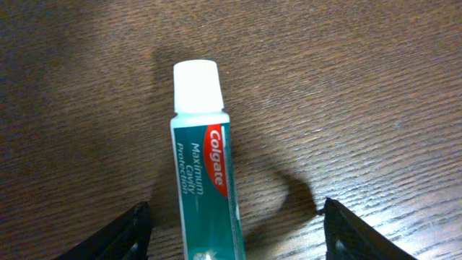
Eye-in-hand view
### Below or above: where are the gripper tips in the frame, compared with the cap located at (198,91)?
below

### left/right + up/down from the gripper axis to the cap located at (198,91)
1.1cm to the left; 4.9cm up

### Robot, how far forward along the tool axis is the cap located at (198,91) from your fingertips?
0.8cm

